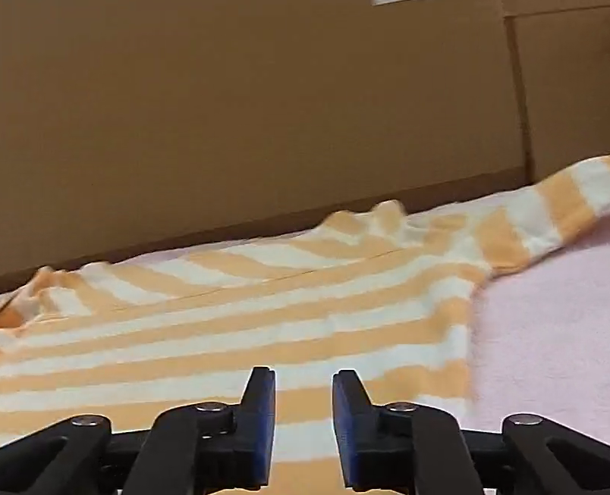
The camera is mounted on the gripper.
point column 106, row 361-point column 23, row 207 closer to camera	point column 106, row 361
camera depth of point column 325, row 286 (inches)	13
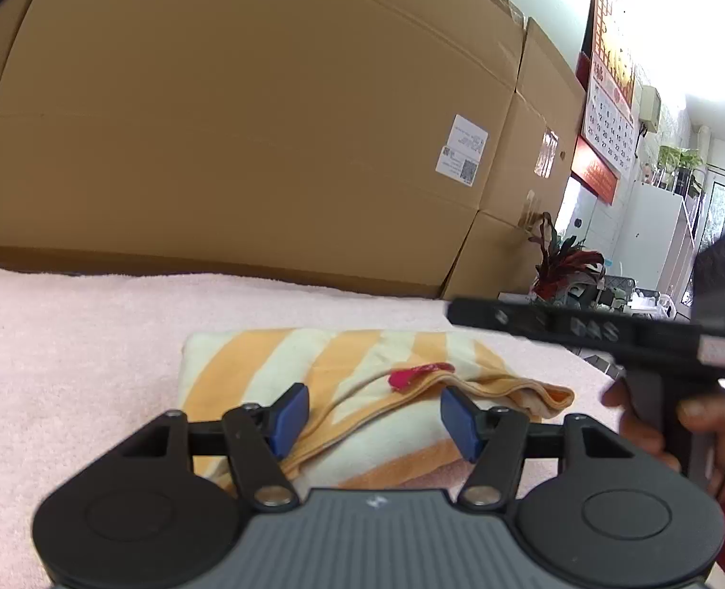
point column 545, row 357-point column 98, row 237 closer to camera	point column 98, row 237
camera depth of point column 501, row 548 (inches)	2
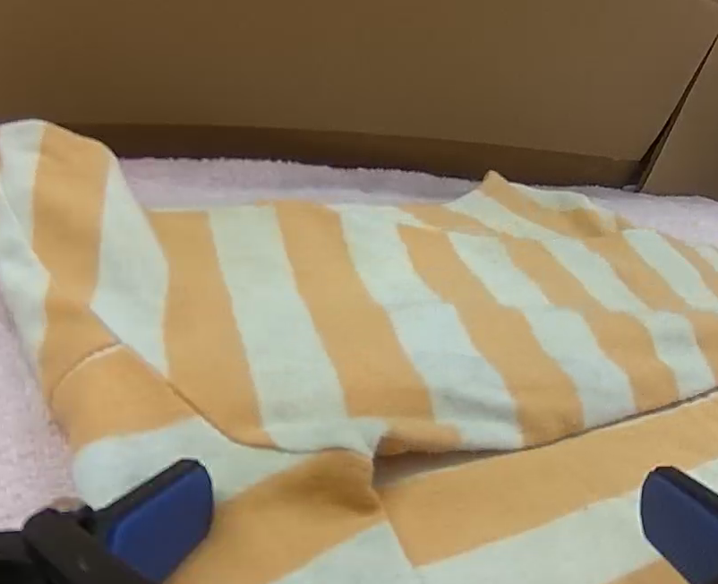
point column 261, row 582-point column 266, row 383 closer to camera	point column 261, row 582
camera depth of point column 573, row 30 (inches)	14
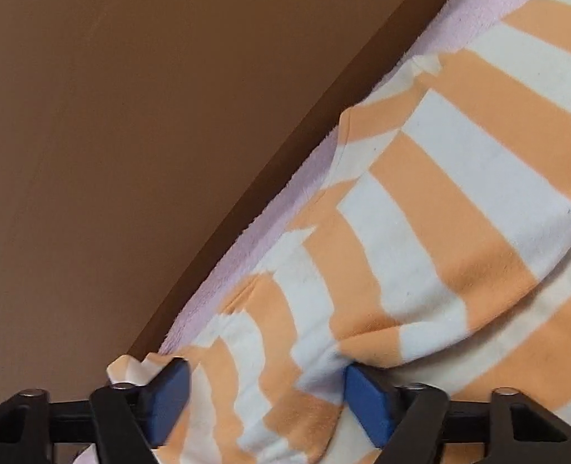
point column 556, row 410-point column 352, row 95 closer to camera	point column 556, row 410
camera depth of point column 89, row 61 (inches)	8
